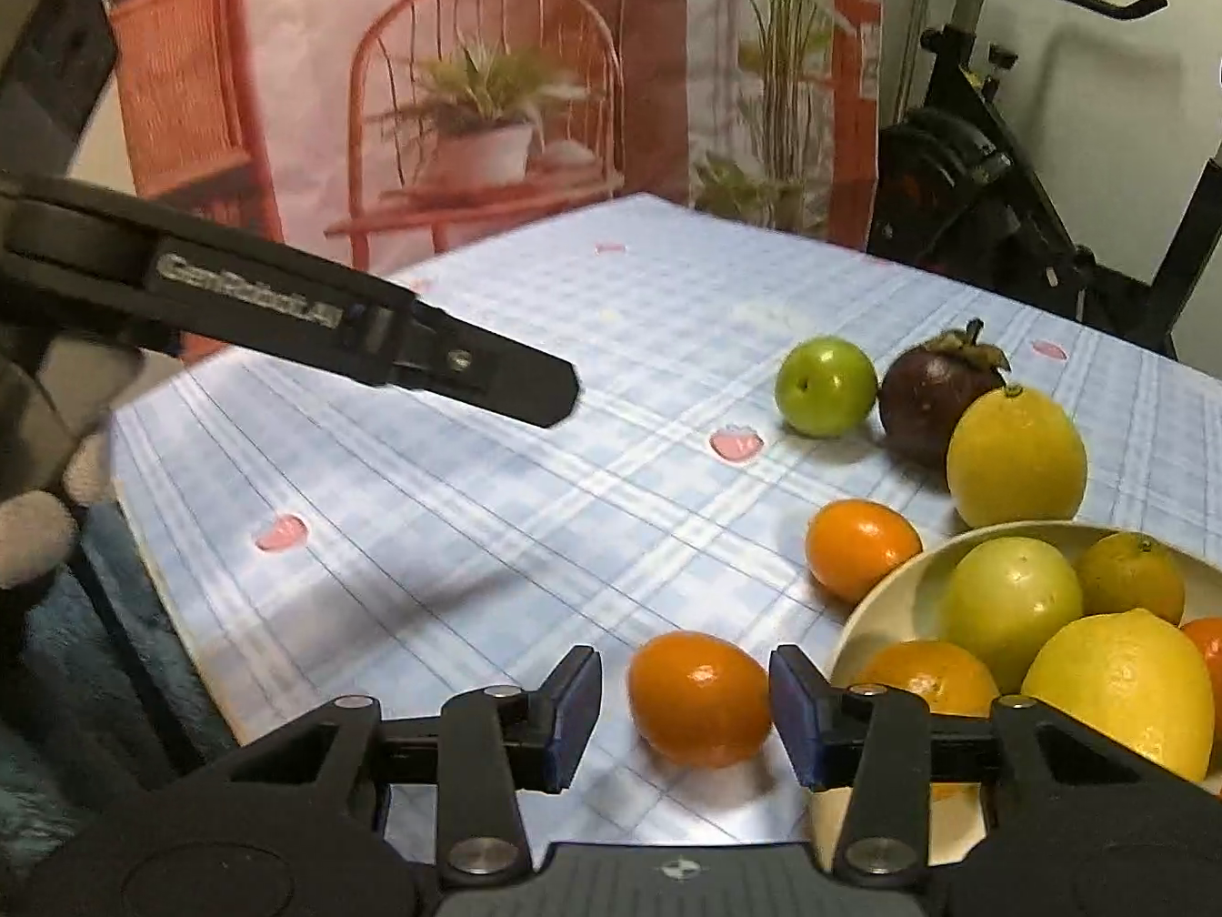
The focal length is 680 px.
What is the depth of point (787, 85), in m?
0.96
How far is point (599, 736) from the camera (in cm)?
17.3
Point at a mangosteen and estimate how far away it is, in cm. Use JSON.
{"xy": [936, 398], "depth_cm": 24.8}
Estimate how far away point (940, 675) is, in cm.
14.5
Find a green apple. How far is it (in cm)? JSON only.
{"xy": [825, 387], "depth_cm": 26.9}
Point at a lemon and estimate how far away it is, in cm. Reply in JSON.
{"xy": [1016, 458], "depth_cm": 20.4}
